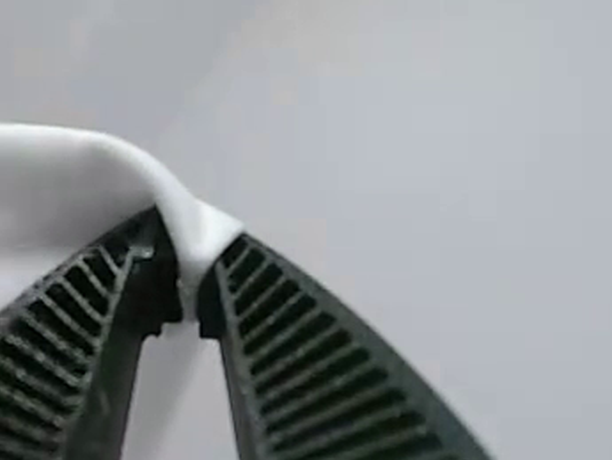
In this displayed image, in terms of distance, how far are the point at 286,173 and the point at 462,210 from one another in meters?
0.192

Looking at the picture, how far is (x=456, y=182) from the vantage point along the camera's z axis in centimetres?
55.9

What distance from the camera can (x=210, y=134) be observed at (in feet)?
2.615

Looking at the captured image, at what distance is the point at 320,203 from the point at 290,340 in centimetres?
54.2

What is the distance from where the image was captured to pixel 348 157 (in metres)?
0.648

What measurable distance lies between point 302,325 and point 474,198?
1.477 feet

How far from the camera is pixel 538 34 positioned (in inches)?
22.34

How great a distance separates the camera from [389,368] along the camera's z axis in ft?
0.328

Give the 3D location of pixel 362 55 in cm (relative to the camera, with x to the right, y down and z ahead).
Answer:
(4.9, -14.9, 69.0)

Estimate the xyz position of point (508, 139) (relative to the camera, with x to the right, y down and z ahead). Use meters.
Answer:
(0.131, -0.060, 0.546)

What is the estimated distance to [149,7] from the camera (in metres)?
1.021

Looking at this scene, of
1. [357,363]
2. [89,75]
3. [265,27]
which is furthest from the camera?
[89,75]

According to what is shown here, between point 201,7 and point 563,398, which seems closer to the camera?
point 563,398

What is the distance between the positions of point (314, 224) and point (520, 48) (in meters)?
0.197

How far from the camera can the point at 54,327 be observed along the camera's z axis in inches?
4.16

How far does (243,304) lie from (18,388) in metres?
0.032

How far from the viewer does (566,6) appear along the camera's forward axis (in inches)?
22.16

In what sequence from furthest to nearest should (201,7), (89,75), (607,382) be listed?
(89,75), (201,7), (607,382)

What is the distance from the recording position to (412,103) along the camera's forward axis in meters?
0.624

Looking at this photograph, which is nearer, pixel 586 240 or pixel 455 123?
pixel 586 240

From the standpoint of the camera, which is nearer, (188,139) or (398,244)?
(398,244)

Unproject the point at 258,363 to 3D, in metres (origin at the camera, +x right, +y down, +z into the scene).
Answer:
(-0.006, 0.016, 0.102)
